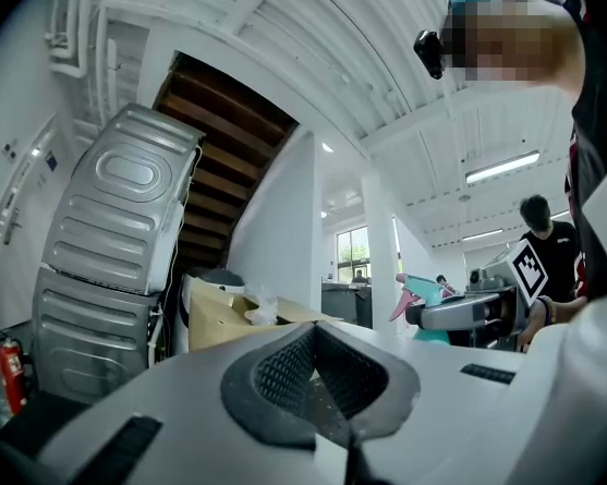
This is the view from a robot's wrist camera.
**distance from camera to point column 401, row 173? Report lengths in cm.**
212.5 cm

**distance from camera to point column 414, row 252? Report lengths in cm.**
475.4 cm

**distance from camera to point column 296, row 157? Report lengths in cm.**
152.2 cm

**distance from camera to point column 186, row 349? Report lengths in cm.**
99.1 cm

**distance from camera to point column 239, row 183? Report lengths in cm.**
173.4 cm

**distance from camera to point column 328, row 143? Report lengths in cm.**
150.4 cm

